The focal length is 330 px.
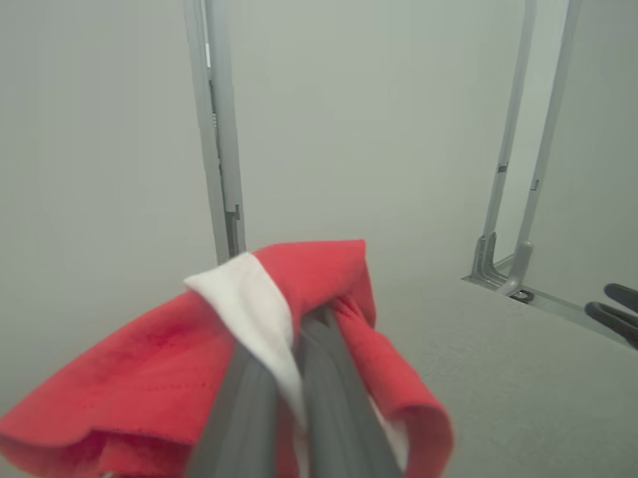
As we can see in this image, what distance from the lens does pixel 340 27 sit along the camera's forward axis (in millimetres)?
724

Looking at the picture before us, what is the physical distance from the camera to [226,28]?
23.27 inches

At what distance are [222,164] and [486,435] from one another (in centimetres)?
60.5

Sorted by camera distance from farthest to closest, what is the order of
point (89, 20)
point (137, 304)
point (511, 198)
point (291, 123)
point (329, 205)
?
point (511, 198) → point (329, 205) → point (291, 123) → point (137, 304) → point (89, 20)

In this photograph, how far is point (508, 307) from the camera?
60.6 cm

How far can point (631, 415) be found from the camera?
1.215 ft

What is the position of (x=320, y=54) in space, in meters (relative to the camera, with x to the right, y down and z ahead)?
(0.004, -0.397, 0.716)

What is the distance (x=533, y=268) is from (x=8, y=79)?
1514mm

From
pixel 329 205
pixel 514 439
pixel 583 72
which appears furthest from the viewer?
pixel 583 72

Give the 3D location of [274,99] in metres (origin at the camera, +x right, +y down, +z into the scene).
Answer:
(-0.091, -0.288, 0.683)

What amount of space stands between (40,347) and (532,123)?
149.5 centimetres

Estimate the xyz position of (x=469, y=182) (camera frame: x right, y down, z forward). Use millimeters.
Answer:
(514, -193, 1162)

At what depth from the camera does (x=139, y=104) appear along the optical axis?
536mm

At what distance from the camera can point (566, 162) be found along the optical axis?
1111 mm

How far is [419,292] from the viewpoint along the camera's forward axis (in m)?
0.646

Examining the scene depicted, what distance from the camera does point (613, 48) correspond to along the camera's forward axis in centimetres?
96.4

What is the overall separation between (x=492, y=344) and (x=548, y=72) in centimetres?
104.1

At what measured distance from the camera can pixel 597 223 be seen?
1.071m

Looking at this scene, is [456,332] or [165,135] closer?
[456,332]

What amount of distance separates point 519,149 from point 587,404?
3.461ft

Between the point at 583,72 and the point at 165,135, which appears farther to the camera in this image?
the point at 583,72

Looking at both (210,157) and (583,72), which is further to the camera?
(583,72)

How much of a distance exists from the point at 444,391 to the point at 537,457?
10.5 centimetres
